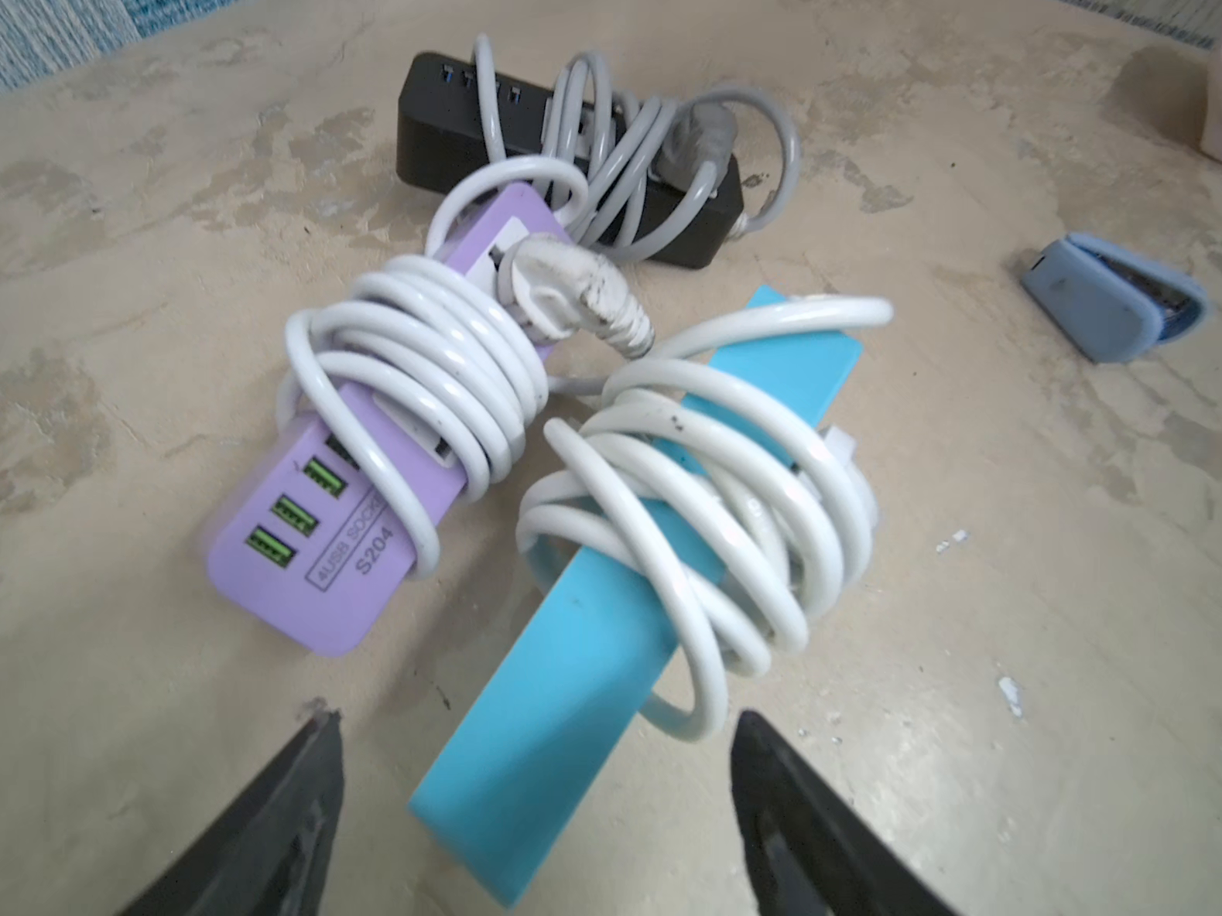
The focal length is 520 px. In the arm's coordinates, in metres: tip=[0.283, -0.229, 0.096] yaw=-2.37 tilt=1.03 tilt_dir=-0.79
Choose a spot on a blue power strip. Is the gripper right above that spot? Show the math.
Blue power strip: pixel (568, 630)
Spot straight below the gripper: (542, 741)
Gap right in the picture ≈ 0.007 m
Gap up in the picture ≈ 0.021 m
Picture right, in the arm's axes = (cos(yaw), sin(yaw)) = (cos(-2.37), sin(-2.37)) = (-0.717, -0.697)
Picture up, in the arm's axes = (-sin(yaw), cos(yaw)) = (0.697, -0.717)
Move = gap right · picture right + gap up · picture up = 0.007 · (-0.717, -0.697) + 0.021 · (0.697, -0.717) = (0.010, -0.020) m
New position = tip + move = (0.283, -0.229) + (0.010, -0.020) = (0.293, -0.249) m
Distance to move = √(0.010² + (-0.020)²) = 0.022 m
Lined up (within 0.02 m)? 0.022 ≥ 0.02, so no
